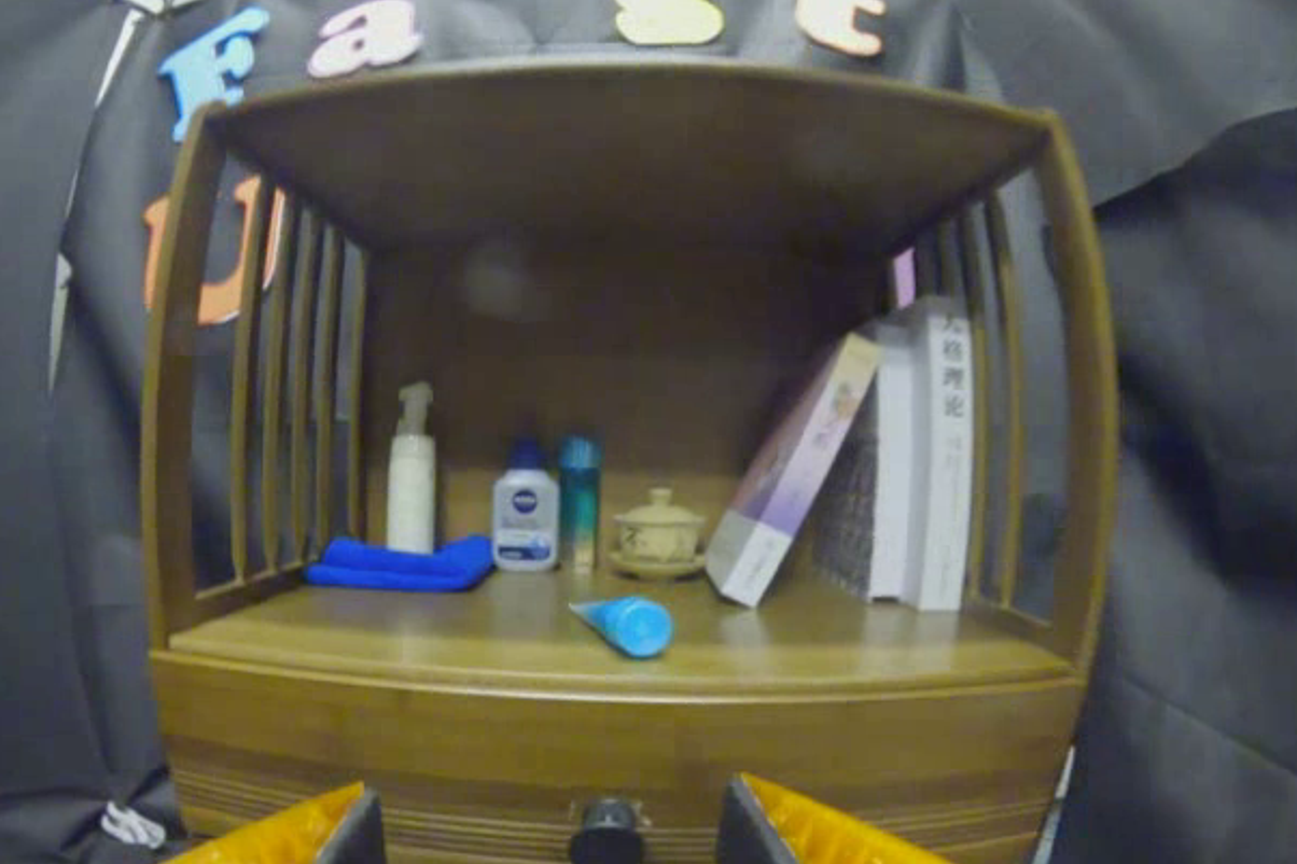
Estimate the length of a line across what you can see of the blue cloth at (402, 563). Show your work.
True size ≈ 15.2 cm
Edge pixels: (309, 565), (492, 563)
Apparent size = √((492 − 309)² + (565 − 563)²) = 183 px
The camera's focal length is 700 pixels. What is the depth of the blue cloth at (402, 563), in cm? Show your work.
Depth = focal length × true size / apparent size = 700 × 15.2 / 183 = 58.1 cm
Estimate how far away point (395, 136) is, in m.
0.39
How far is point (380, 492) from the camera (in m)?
0.68
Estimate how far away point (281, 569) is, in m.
0.51
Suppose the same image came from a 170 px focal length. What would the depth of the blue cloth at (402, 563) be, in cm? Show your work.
Depth = focal length × true size / apparent size = 170 × 15.2 / 183 = 14.1 cm
